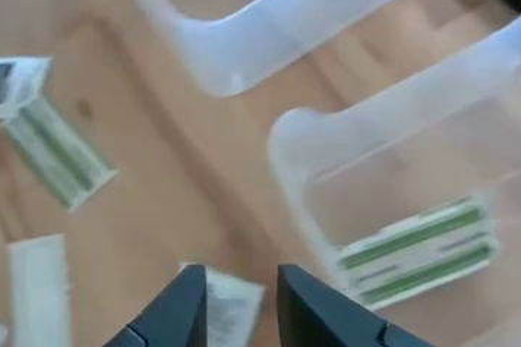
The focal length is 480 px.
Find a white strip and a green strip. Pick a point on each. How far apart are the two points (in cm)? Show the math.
White strip: pixel (37, 255), depth: about 29.5 cm
Green strip: pixel (460, 262), depth: about 25.3 cm
Offset across the image: about 24.0 cm
Depth offset = 29.5 - 25.3 = 4.2 cm
Total distance = sqrt(offset across the image^2 + depth offset^2) = sqrt(24.0^2 + 4.2^2) = 24.4 cm
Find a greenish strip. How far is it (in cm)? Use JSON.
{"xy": [43, 133], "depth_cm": 32.6}
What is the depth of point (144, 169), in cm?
30.6
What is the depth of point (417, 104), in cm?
29.5
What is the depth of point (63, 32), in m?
0.355
